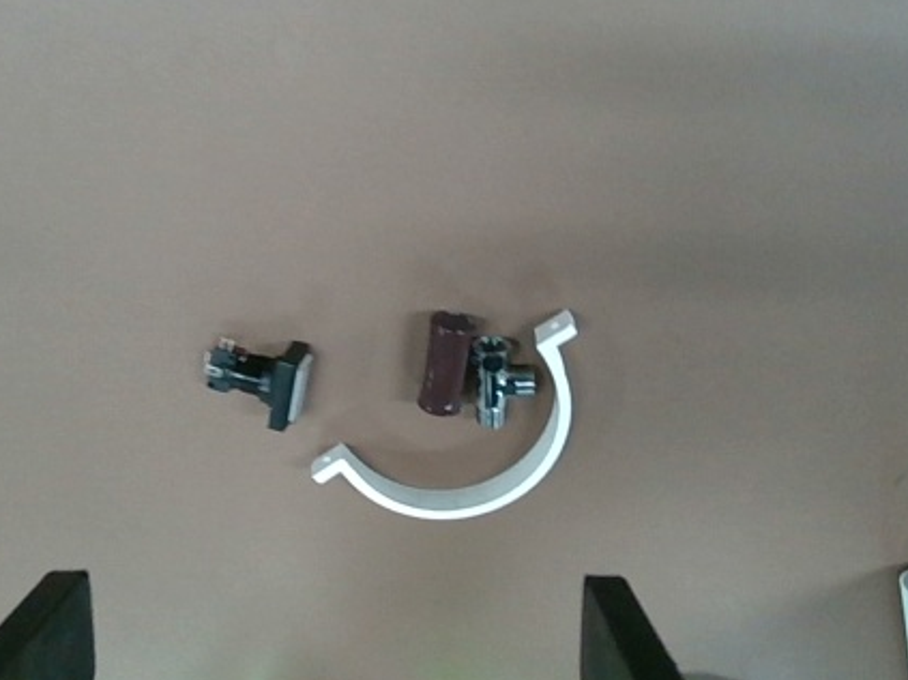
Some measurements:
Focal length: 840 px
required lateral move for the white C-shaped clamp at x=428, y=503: Right
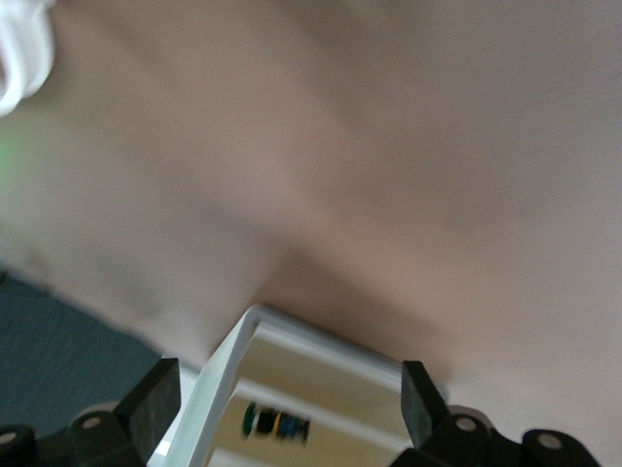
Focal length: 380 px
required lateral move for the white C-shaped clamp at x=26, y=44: Left
